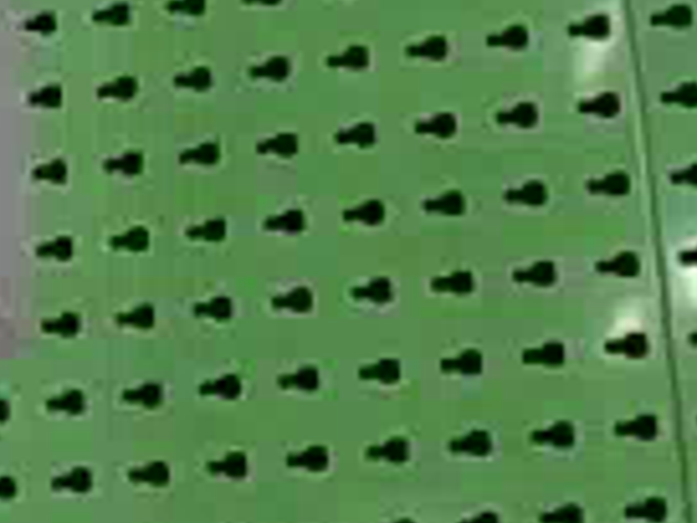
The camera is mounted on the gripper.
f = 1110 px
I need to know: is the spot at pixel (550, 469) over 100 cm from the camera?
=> no
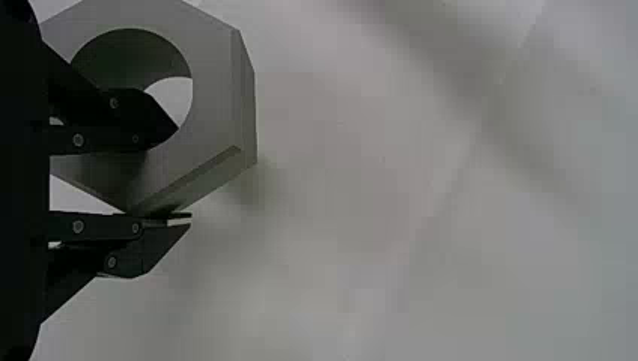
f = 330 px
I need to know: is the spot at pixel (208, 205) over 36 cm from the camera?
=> no
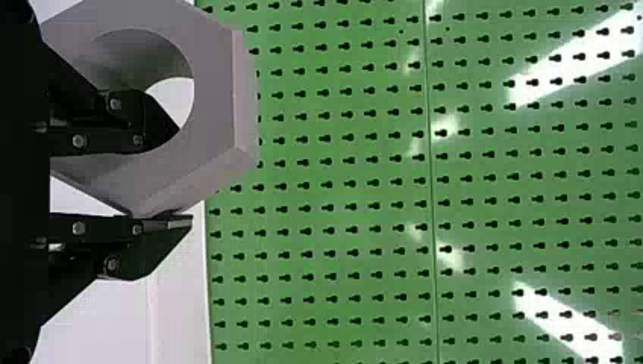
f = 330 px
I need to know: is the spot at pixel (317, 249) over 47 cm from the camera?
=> yes
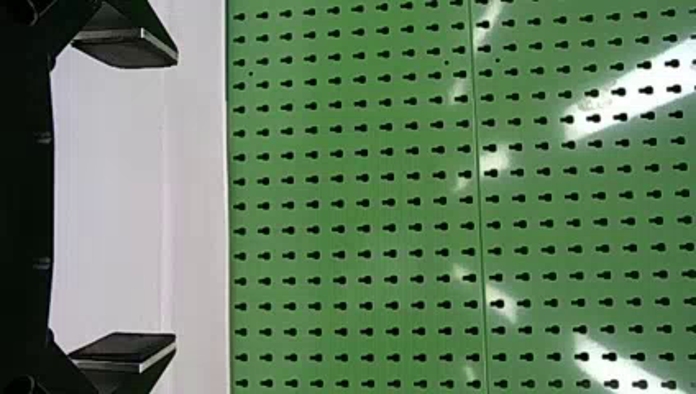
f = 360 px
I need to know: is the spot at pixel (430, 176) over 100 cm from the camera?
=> no
